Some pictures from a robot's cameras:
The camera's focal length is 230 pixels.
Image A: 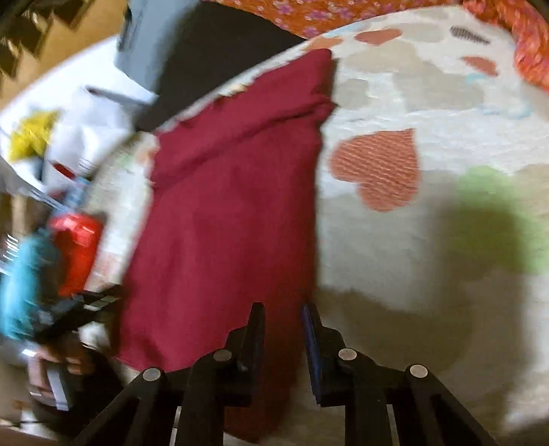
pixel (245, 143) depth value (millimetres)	291
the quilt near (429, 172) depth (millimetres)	147
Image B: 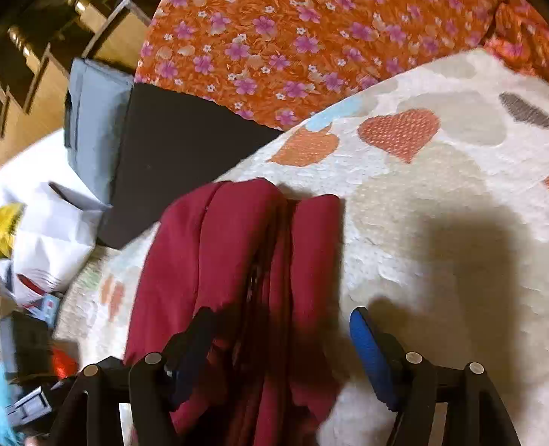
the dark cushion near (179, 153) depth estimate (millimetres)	390
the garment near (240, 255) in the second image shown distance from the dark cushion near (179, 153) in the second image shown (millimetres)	329
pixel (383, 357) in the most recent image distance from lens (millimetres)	68
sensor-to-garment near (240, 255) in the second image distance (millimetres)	141
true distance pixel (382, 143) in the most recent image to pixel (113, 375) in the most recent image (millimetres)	259
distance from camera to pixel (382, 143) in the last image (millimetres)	201
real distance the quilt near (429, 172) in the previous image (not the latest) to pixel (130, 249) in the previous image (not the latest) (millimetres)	475
